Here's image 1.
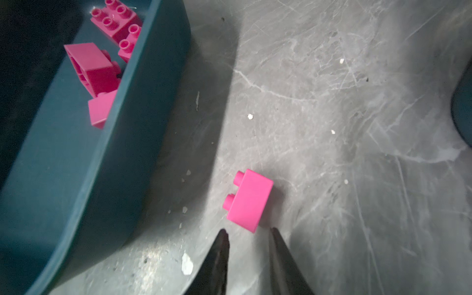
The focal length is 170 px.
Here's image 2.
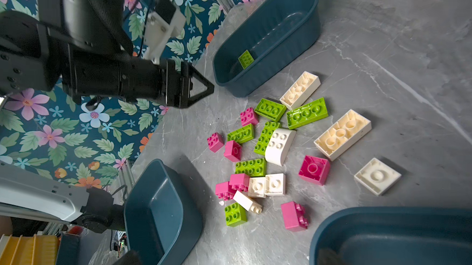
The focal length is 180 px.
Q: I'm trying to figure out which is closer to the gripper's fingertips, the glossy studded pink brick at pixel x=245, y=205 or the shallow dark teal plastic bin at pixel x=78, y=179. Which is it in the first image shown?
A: glossy studded pink brick
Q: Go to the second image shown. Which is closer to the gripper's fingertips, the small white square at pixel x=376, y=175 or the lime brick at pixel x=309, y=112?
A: small white square
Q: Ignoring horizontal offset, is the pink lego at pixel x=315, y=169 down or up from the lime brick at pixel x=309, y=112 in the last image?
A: down
